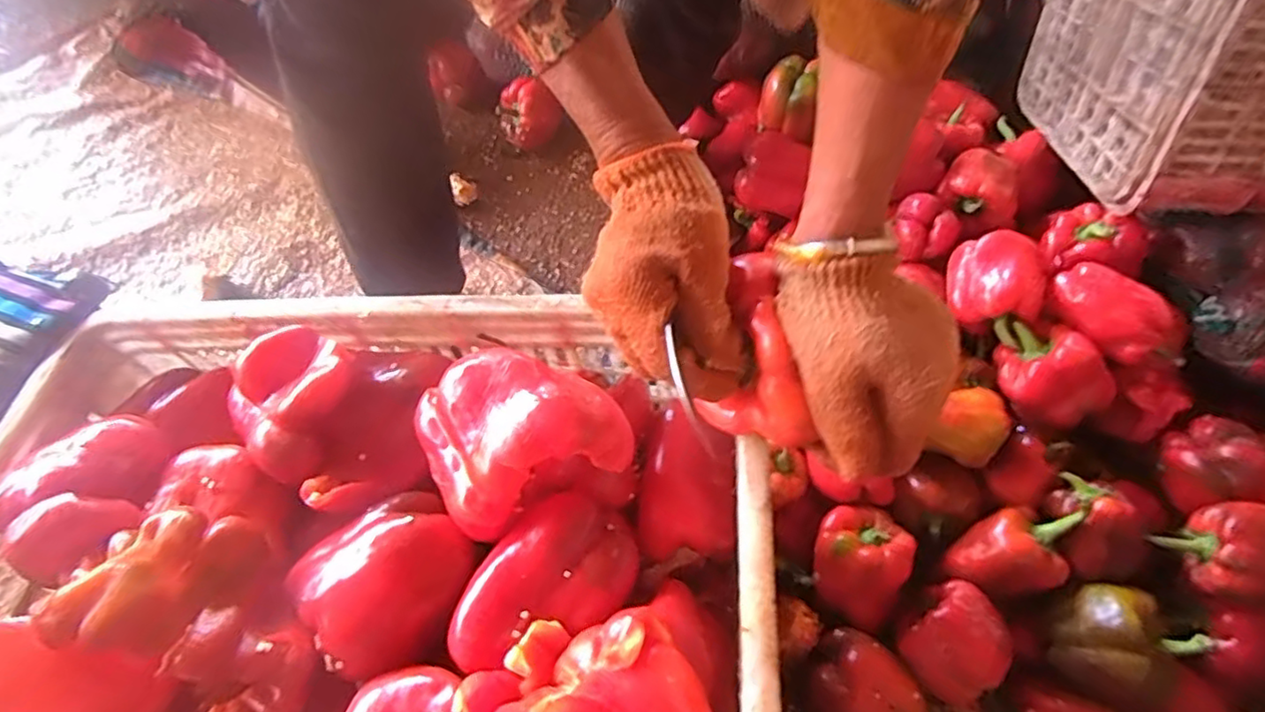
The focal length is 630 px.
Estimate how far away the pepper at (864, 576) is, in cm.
61.6
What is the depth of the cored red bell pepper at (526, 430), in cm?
41.4
